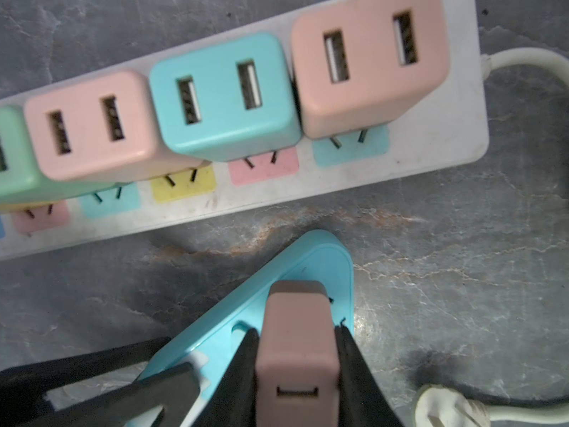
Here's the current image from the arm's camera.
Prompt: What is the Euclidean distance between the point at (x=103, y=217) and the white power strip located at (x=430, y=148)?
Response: Straight line: 17 cm.

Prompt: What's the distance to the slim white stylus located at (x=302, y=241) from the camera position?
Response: I can't tell, because I don't see any slim white stylus.

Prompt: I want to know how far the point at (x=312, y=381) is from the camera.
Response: The camera is 7 cm from the point at (x=312, y=381).

